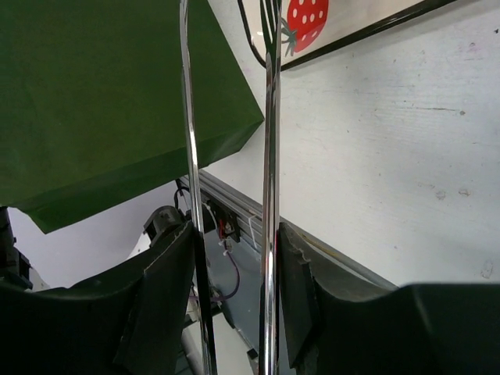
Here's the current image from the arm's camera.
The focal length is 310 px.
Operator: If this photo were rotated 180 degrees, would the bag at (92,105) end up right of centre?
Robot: yes
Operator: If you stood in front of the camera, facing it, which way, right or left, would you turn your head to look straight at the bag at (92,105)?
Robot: right
